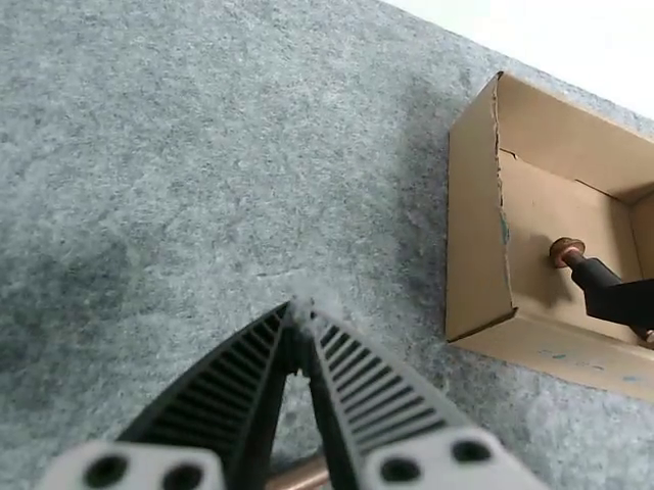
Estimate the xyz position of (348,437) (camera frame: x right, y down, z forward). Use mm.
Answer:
(4, 34, 81)

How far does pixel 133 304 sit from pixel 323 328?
0.343 feet

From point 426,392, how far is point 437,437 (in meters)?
0.01

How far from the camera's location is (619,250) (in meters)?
0.31

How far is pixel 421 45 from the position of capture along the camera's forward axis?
33.5 centimetres

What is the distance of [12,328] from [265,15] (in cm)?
22.5

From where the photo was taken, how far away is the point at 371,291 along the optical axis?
0.744 ft

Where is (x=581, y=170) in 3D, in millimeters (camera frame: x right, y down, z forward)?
(172, -49, 312)

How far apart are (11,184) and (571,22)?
1.230 feet

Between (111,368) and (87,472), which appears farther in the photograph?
(111,368)

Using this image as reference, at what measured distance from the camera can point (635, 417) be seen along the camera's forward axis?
0.823ft

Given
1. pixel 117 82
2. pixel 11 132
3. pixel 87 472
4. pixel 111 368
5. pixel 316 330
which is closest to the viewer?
pixel 87 472

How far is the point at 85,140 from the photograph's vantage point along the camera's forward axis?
209 mm

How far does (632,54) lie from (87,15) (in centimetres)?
38.4

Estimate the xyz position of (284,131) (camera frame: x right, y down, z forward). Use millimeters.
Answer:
(-23, -62, 253)

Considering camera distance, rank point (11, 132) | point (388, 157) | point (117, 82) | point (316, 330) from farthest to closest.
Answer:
1. point (388, 157)
2. point (117, 82)
3. point (11, 132)
4. point (316, 330)

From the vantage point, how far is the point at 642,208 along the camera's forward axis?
321 mm

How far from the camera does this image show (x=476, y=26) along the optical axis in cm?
35.4

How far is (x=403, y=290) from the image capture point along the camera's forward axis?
0.23 metres

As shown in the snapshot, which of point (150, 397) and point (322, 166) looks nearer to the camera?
point (150, 397)

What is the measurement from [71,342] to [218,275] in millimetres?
61

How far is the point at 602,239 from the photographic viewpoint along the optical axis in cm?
30.6

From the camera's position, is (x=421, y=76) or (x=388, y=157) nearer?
(x=388, y=157)
